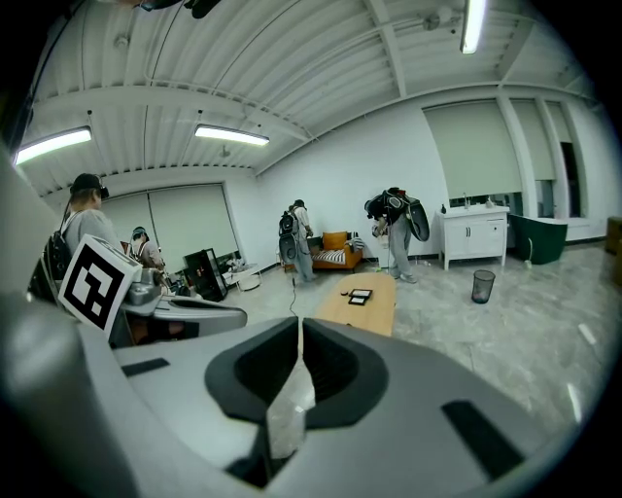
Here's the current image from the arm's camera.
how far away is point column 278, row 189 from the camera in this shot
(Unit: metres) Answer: 3.36
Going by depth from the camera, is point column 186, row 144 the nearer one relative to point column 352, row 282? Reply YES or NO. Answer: NO
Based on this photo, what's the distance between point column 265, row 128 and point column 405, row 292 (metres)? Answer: 3.16
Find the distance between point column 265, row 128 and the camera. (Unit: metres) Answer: 2.03
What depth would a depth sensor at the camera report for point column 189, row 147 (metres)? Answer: 1.75
